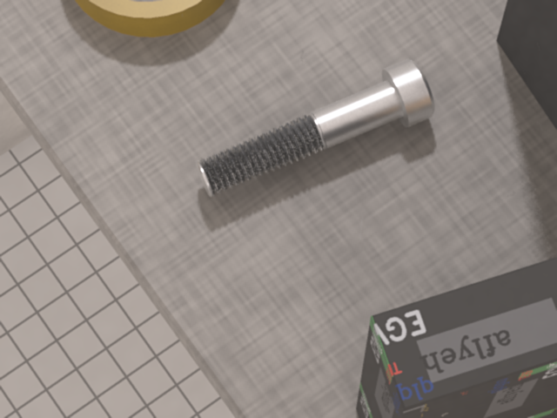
What's the distance to the bolt @ 324,128 from the camera position? 0.828 m.
What's the distance to the spot at pixel 312,126 from the camera position? 0.830 m.
What's the distance to the spot at pixel 423,110 from the camera position? 0.833 m.
What's the distance to the spot at pixel 548,131 from the camera position? 0.853 m.
What's the distance to the spot at pixel 485,399 from the camera position? 0.665 m.
